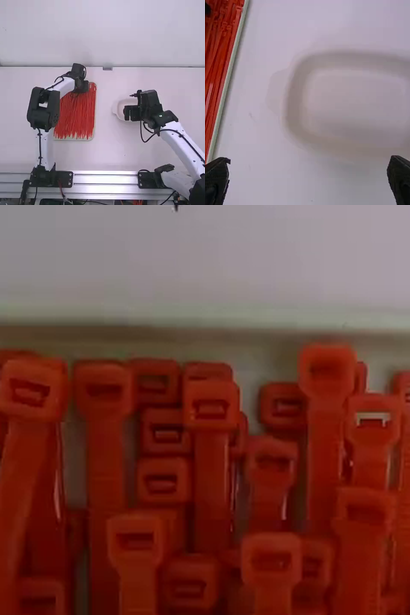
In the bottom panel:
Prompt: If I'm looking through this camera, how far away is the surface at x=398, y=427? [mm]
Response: Approximately 98 mm

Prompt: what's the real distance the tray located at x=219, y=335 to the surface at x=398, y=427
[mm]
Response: Approximately 35 mm

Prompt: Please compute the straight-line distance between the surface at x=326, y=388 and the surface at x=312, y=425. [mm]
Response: Approximately 7 mm

